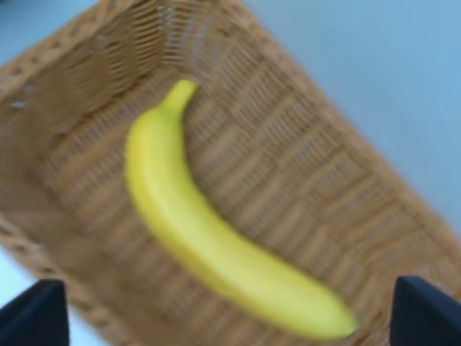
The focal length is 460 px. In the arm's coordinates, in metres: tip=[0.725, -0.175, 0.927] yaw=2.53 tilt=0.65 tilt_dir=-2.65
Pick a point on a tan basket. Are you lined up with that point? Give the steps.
Tan basket: pixel (280, 163)
Spot straight below the gripper: (136, 282)
Offset right in the picture ≈ 0.097 m
Offset up in the picture ≈ 0.080 m
Picture right, in the arm's axes = (cos(yaw), sin(yaw)) = (cos(2.53), sin(2.53)) = (-0.819, 0.574)
Picture up, in the arm's axes = (-sin(yaw), cos(yaw)) = (-0.574, -0.819)
Move = offset right · picture right + offset up · picture up = 0.097 · (-0.819, 0.574) + 0.080 · (-0.574, -0.819) = (-0.125, -0.010) m
New position = tip + move = (0.725, -0.175) + (-0.125, -0.010) = (0.600, -0.185) m
Distance to move = √((-0.125)² + (-0.010)²) = 0.125 m
Lined up (within 0.02 m)? 0.125 ≥ 0.02, so no
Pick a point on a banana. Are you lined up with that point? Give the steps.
Banana: pixel (237, 269)
Spot straight below the gripper: (136, 282)
Offset right in the picture ≈ 0.052 m
Offset up in the picture ≈ 0.007 m
Picture right, in the arm's axes = (cos(yaw), sin(yaw)) = (cos(2.53), sin(2.53)) = (-0.819, 0.574)
Picture up, in the arm's axes = (-sin(yaw), cos(yaw)) = (-0.574, -0.819)
Move = offset right · picture right + offset up · picture up = 0.052 · (-0.819, 0.574) + 0.007 · (-0.574, -0.819) = (-0.047, 0.024) m
New position = tip + move = (0.725, -0.175) + (-0.047, 0.024) = (0.678, -0.151) m
Distance to move = √((-0.047)² + 0.024²) = 0.053 m
Lined up (within 0.02 m)? 0.053 ≥ 0.02, so no
